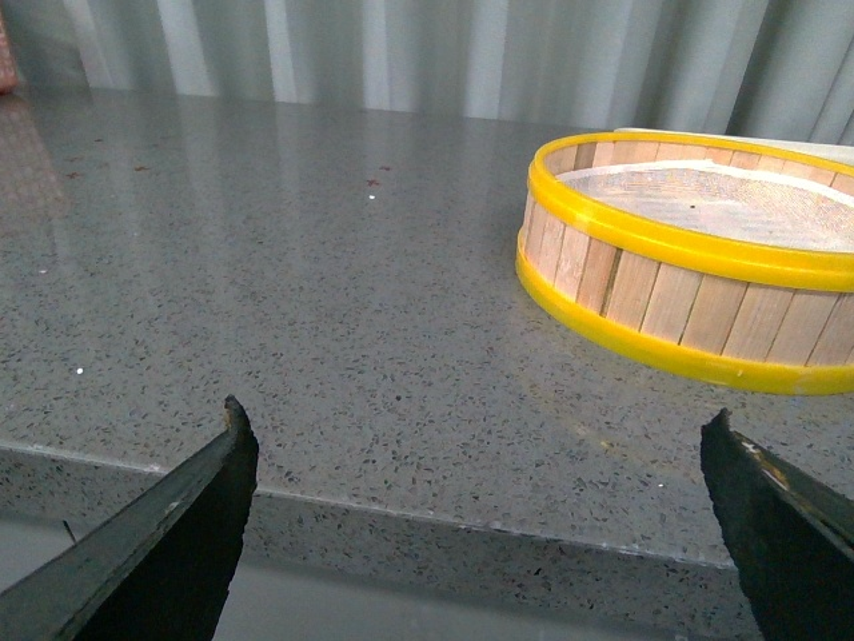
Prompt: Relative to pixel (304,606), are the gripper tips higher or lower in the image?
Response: Higher

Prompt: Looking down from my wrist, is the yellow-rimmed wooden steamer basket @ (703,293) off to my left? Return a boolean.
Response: False

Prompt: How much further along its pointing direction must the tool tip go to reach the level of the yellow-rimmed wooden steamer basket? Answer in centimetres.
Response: 12.5

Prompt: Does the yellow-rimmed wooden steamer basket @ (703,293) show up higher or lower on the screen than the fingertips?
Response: Higher

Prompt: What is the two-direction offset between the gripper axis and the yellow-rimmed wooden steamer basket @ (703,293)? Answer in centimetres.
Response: right by 10.9 / down by 3.0

